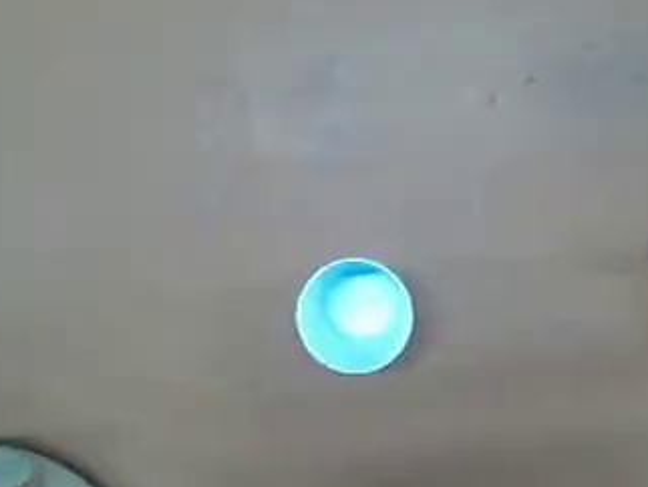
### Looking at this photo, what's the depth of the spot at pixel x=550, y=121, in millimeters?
roughly 570 mm

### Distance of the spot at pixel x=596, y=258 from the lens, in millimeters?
roughly 569 mm

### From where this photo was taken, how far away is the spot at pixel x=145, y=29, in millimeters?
roughly 602 mm

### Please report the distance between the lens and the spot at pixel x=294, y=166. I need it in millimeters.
roughly 593 mm

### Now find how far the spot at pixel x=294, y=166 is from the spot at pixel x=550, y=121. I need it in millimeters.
roughly 191 mm

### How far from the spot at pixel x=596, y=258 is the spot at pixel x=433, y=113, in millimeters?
roughly 162 mm

